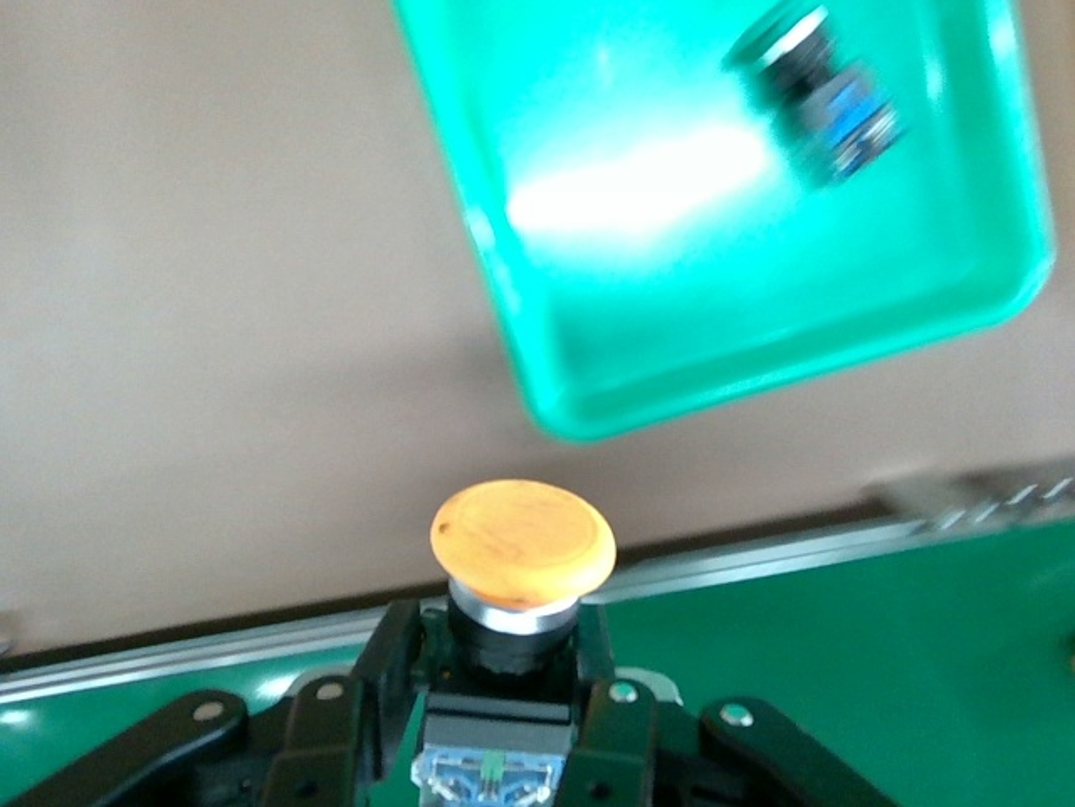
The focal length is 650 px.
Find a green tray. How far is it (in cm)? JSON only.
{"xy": [587, 337], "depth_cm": 34.3}
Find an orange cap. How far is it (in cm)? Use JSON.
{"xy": [523, 543], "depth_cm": 13.7}
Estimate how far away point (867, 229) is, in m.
0.320
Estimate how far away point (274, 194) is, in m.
0.342
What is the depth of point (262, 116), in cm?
33.4
